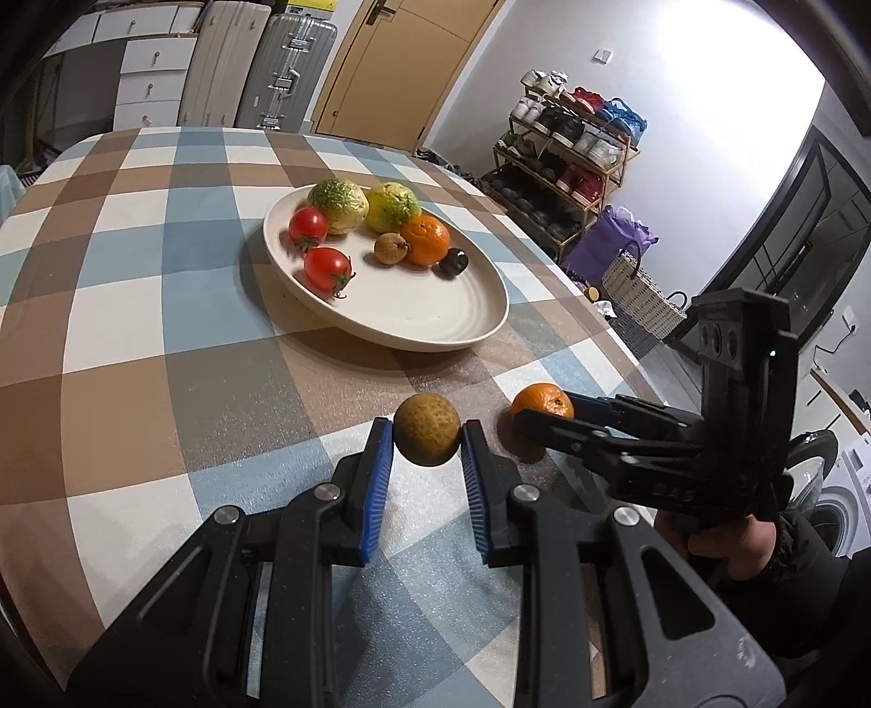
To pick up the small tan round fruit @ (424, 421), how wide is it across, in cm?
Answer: approx. 2.5 cm
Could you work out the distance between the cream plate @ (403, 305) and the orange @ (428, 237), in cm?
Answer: approx. 6.4 cm
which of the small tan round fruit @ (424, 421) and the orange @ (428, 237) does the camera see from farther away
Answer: the orange
